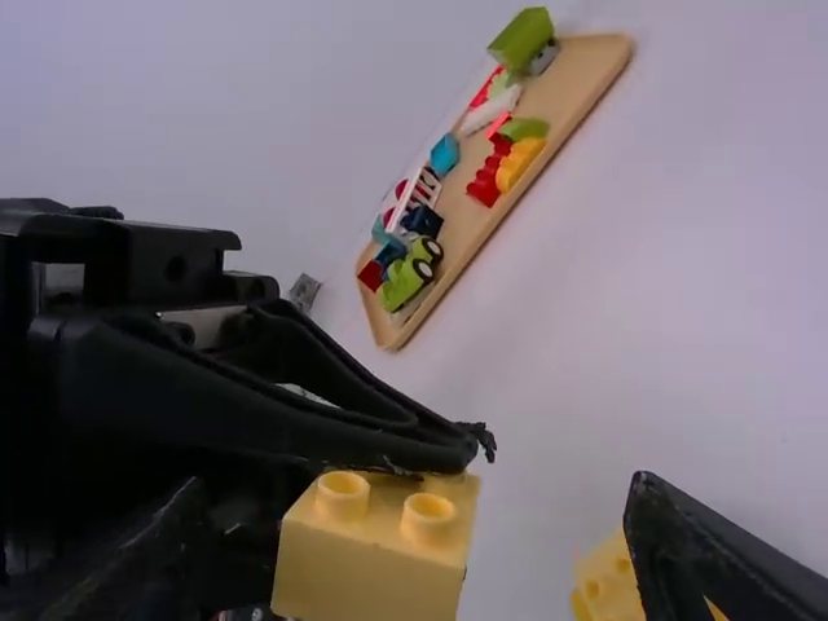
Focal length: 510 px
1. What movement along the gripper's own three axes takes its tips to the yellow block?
9 mm to the left, then 4 mm down, then 11 mm back
